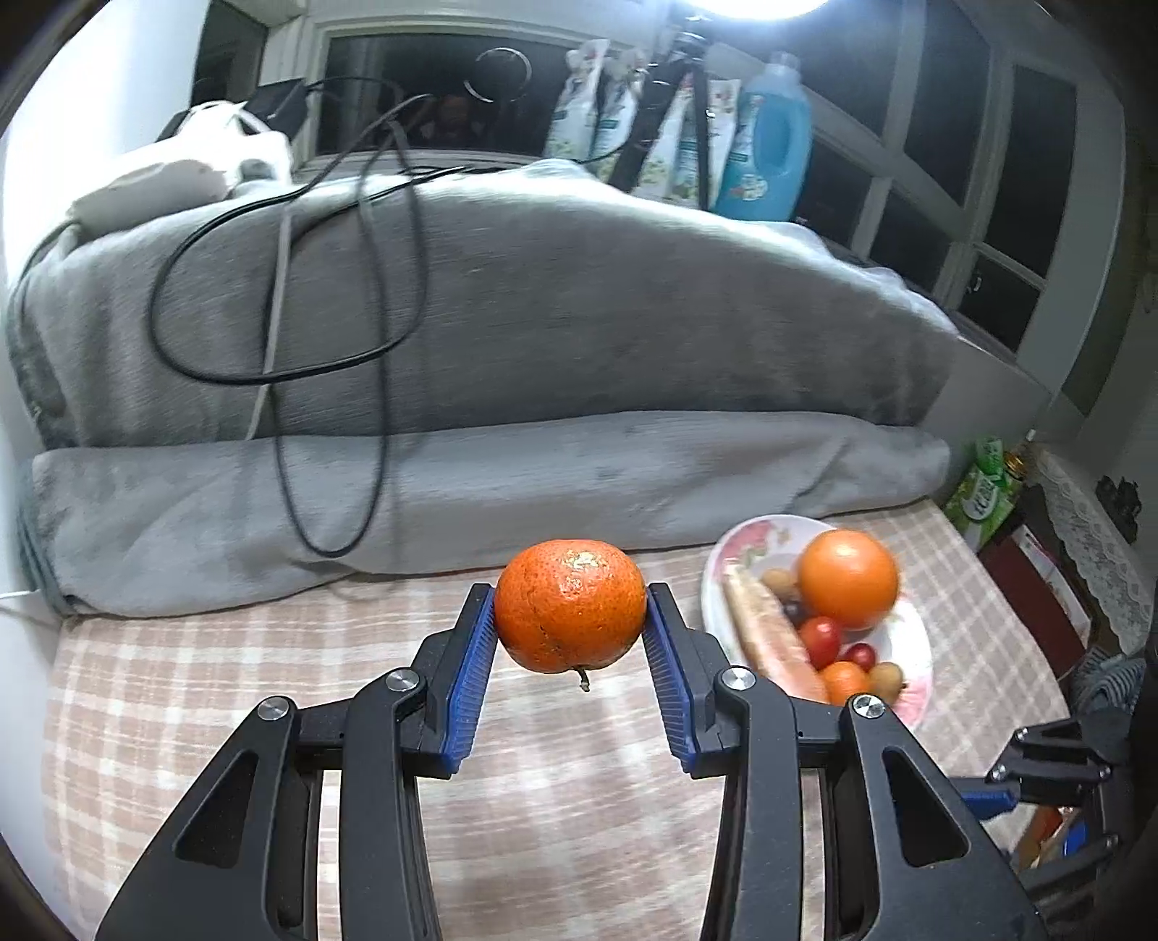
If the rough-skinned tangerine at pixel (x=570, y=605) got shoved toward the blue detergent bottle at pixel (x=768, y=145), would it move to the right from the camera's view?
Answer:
Yes
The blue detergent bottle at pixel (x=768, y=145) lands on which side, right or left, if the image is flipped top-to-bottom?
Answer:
Right
